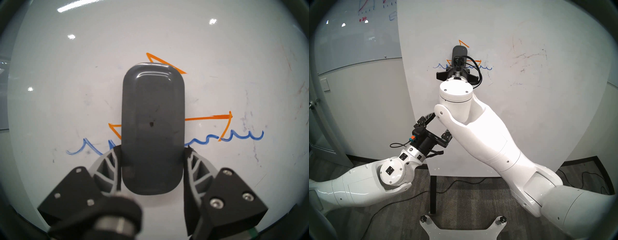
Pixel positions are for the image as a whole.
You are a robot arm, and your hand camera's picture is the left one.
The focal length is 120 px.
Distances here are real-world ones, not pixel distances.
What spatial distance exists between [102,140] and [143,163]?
62mm

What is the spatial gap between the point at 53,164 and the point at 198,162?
0.598 feet

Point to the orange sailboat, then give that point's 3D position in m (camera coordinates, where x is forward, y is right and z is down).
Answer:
(209,118), at (0.133, 0.065, 0.000)

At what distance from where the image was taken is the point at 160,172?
0.107 meters

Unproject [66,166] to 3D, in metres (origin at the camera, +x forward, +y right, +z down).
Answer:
(0.140, -0.114, 0.066)

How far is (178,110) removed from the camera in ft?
0.365

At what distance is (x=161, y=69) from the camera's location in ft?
0.371

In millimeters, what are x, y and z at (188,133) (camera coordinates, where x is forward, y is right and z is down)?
(134, 40, 18)

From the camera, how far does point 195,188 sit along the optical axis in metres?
0.065

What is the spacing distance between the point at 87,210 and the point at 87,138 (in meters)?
0.106

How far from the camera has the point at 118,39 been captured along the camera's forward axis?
0.422 feet

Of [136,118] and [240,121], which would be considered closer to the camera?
[136,118]

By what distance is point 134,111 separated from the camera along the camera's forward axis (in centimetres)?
10.8

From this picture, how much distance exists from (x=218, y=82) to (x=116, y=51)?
4.84 inches

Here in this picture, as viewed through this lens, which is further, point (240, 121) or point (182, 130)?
point (240, 121)

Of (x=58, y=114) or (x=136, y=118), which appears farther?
(x=58, y=114)

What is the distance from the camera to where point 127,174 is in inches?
4.16

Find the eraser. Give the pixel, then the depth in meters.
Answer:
(152,127), 0.108 meters

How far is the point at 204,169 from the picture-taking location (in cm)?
8.3
